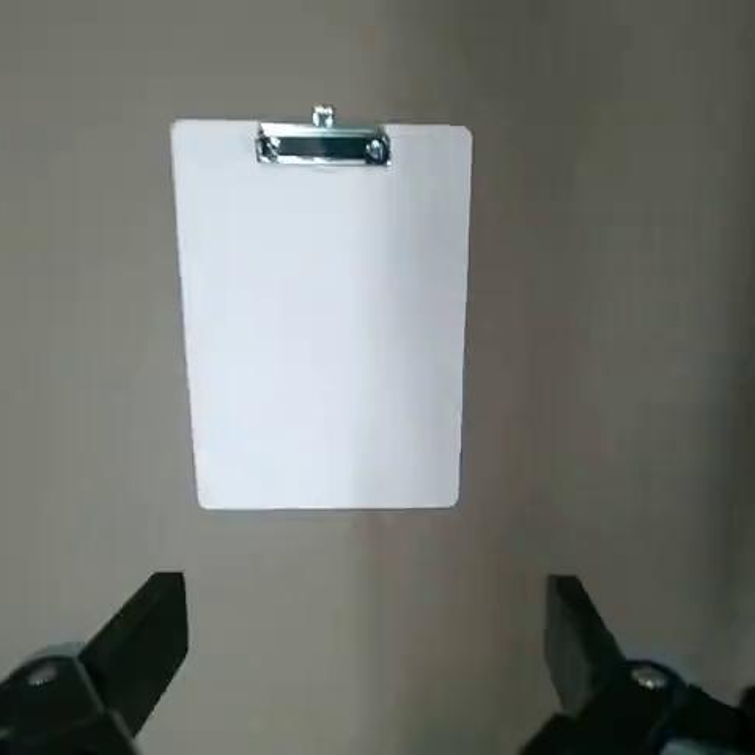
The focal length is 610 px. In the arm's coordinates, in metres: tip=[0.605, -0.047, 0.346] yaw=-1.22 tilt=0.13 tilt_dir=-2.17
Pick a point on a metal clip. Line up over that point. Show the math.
Metal clip: pixel (321, 142)
Going straight down, the gripper lands at: (366, 350)
Error right in the picture ≈ -0.029 m
Error up in the picture ≈ 0.159 m
Picture right, in the arm's axes = (cos(yaw), sin(yaw)) = (cos(-1.22), sin(-1.22)) = (0.344, -0.939)
Picture up, in the arm's axes = (-sin(yaw), cos(yaw)) = (0.939, 0.344)
Move = error right · picture right + error up · picture up = -0.029 · (0.344, -0.939) + 0.159 · (0.939, 0.344) = (0.139, 0.082) m
New position = tip + move = (0.605, -0.047) + (0.139, 0.082) = (0.744, 0.035) m
Distance to move = √(0.139² + 0.082²) = 0.161 m
Lined up already (within 0.02 m)? 0.161 ≥ 0.02, so no
